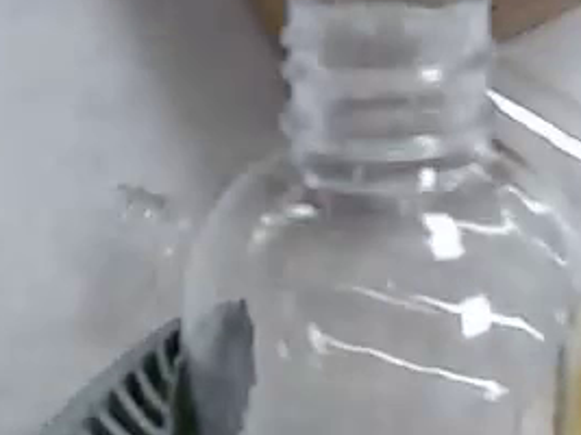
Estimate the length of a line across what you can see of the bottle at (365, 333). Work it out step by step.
Real size ≈ 5.4 cm
Edge pixels: (183, 333), (571, 333)
Apparent size = 571 - 183 = 388 px
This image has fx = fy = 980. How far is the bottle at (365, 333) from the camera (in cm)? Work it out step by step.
Depth = focal length · real size / apparent size = 980 · 5.4 / 388 = 13.6 cm
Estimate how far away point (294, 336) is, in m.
0.126
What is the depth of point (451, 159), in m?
0.131
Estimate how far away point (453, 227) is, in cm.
12.9
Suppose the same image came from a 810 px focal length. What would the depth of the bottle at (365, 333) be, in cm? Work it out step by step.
Depth = focal length · real size / apparent size = 810 · 5.4 / 388 = 11.3 cm
